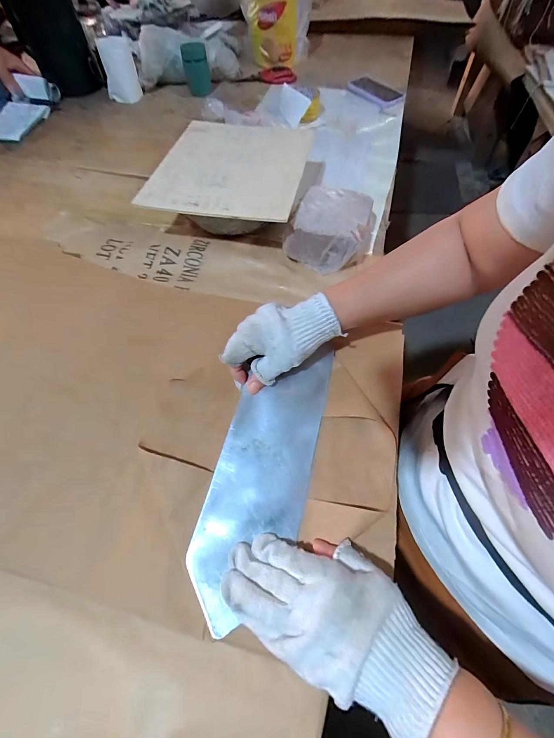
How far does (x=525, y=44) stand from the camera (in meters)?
1.26

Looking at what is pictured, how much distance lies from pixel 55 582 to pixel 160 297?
35.4cm

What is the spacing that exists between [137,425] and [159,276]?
270 millimetres

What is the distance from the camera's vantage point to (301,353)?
359 mm

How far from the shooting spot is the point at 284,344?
0.35 metres

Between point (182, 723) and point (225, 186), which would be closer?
point (182, 723)

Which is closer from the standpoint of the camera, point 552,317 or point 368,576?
point 552,317

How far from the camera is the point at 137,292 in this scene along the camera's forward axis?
0.47 m

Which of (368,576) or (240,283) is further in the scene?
(240,283)

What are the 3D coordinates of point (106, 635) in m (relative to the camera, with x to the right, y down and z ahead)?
(-0.147, 0.230, 0.279)

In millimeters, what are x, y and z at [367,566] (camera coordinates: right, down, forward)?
(77, 168, 275)

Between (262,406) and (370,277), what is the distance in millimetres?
192

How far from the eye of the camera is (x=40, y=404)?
373 millimetres

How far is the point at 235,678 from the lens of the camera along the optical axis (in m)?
0.26

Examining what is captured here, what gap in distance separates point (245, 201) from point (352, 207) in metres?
0.17

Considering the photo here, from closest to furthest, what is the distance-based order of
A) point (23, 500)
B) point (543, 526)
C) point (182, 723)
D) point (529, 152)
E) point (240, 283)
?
point (543, 526), point (182, 723), point (23, 500), point (240, 283), point (529, 152)

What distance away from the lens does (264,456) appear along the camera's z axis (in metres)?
0.35

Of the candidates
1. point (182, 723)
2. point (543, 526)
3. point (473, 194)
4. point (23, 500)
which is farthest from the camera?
point (473, 194)

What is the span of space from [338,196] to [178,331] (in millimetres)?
349

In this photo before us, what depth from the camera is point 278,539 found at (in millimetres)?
304

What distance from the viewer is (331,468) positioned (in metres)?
0.34

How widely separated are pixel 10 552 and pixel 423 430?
43.2cm

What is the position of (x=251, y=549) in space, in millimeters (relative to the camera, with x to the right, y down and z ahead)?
(-23, 168, 302)
